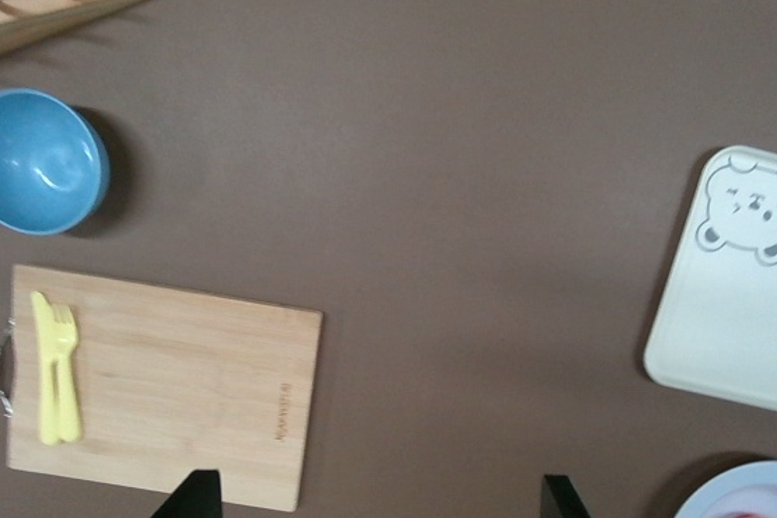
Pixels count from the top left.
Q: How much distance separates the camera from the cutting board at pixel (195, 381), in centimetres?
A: 59.7 cm
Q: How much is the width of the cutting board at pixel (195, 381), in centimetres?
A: 32.7 cm
